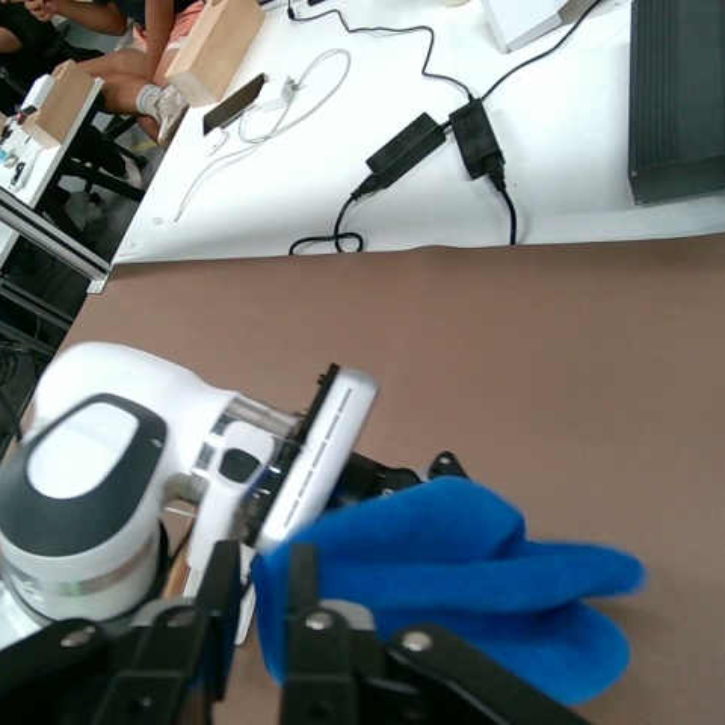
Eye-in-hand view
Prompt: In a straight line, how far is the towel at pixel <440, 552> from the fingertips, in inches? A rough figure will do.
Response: About 3 inches

